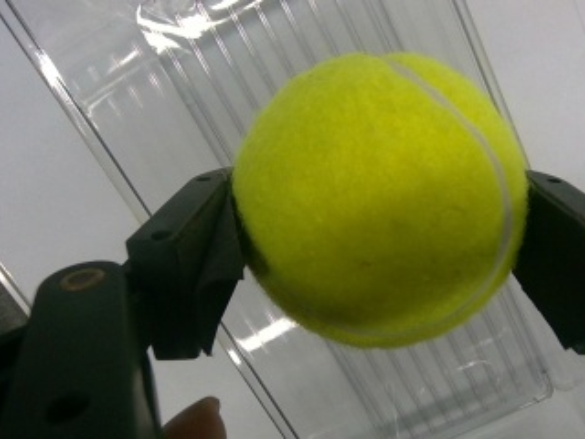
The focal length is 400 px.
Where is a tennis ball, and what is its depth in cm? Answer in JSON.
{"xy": [379, 194], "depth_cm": 7.9}
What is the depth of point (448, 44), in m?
0.16
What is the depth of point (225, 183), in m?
0.10
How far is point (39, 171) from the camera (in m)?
0.17
